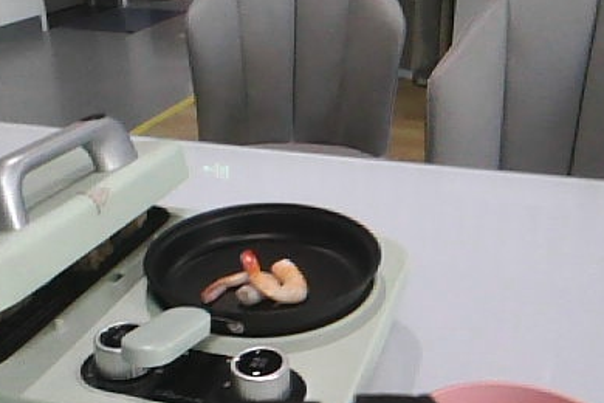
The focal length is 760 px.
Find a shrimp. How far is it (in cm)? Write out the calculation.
Pixel: (284, 284)
Edges: (245, 271), (306, 286)
Size in the image = sqrt((306 - 245)**2 + (286 - 271)**2) = 63 px
Physical size ~ 4.3 cm
Depth = focal length * physical size / size in the image = 760 * 4.3 / 63 = 51.9 cm
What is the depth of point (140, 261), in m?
0.556
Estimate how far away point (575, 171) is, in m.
1.299
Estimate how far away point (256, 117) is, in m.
1.828
